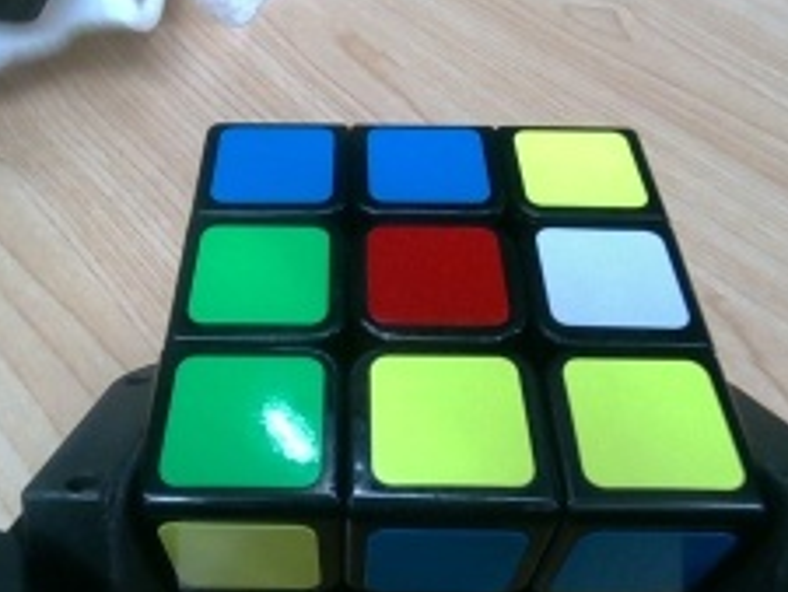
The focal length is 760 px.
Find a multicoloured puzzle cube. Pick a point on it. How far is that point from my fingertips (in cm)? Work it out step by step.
Where the fingertips would meet: pixel (398, 425), depth: about 11.2 cm
Multicoloured puzzle cube: pixel (450, 495), depth: about 6.1 cm
Ahead = object depth - fingertip depth = 6.1 - 11.2 = -5.1 cm
Right of the fingertips: about 0.0 cm
Down from the fingertips: about 0.3 cm
Straight-line distance = sqrt(ahead^2 + right^2 + down^2) = sqrt((-5.1)^2 + 0.0^2 + 0.3^2) = 5.1 cm
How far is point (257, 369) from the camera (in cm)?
6.9
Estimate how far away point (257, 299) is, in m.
0.073
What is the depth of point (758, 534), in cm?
6.4
